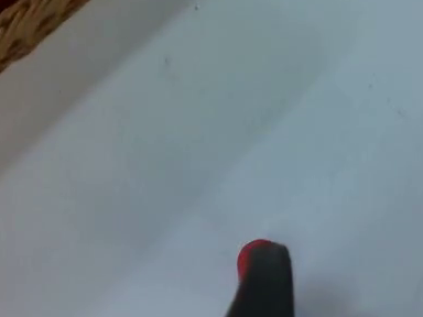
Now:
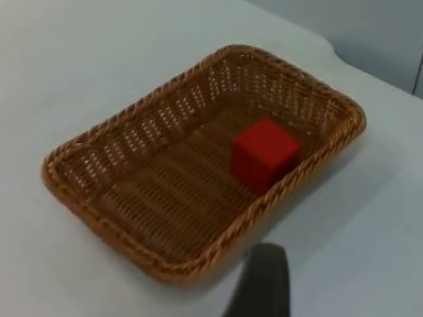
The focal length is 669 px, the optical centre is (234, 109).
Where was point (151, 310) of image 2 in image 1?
[151, 181]
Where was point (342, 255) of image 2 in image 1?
[378, 113]
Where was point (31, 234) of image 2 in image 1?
[11, 90]
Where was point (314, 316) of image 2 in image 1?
[342, 187]
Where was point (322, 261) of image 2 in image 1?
[354, 120]
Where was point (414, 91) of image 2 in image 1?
out of view
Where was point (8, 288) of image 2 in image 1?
out of view
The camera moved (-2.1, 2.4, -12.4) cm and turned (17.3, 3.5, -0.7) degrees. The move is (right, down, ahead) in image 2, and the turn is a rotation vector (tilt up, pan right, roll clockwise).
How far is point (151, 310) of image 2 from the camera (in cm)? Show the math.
Same point in image 1: (151, 181)
Lens distortion: small
Corrected for the turn = (151, 181) rotated by (-17.3, -3.5, 0.7) degrees = (98, 400)
Shift in y = 400 - 310 = 90 px
Pixels from centre = 400 - 109 = 291 px
Depth = (focal length × move down - pixels from centre × move ahead) / shift = (669 × 2.4 - 291 × (-12.4)) / 90 = (1605.6 - (-3608.4)) / 90 = 5214 / 90 = 57.9 cm
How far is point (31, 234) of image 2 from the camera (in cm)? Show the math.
Same point in image 1: (11, 90)
Lens distortion: small
Corrected for the turn = (11, 90) rotated by (-17.3, -3.5, 0.7) degrees = (-46, 296)
Shift in x = -46 - 31 = -77 px
Pixels from centre = -46 - 234 = -280 px
Depth = (focal length × move right - pixels from centre × move ahead) / shift = (669 × (-2.1) - (-280) × (-12.4)) / (-77) = (-1404.9 - 3472) / (-77) = -4876.9 / (-77) = 63.3 cm
